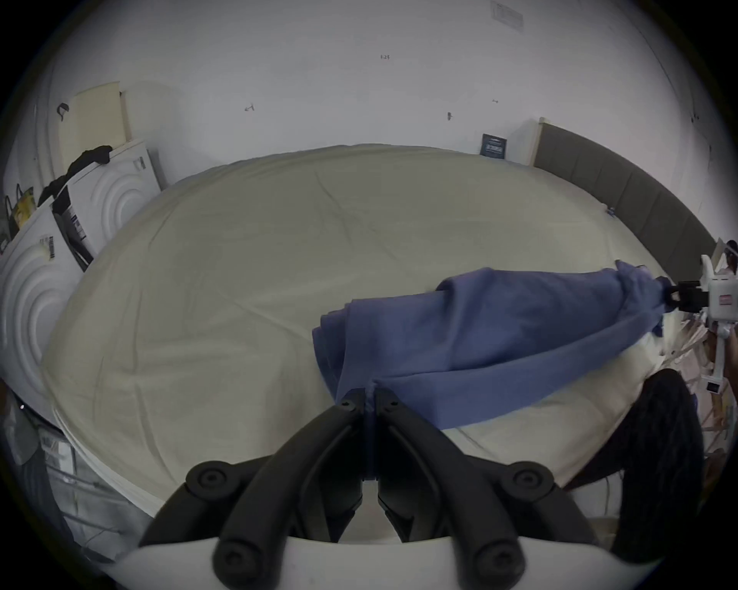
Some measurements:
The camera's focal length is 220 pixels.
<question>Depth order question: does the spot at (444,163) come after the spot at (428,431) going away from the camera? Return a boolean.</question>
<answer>True</answer>
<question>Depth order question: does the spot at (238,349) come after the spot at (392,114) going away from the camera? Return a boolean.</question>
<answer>False</answer>
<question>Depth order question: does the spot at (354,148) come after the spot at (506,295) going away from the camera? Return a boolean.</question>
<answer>True</answer>
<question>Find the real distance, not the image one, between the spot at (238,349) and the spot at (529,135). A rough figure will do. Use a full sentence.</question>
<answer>The spot at (529,135) lies at a distance from the spot at (238,349) of about 164 centimeters.</answer>
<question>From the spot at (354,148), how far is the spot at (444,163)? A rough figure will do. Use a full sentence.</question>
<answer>The distance of the spot at (354,148) from the spot at (444,163) is about 38 centimeters.</answer>
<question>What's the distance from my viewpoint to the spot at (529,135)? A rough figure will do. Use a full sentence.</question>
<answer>The camera is separated from the spot at (529,135) by 84 centimeters.</answer>
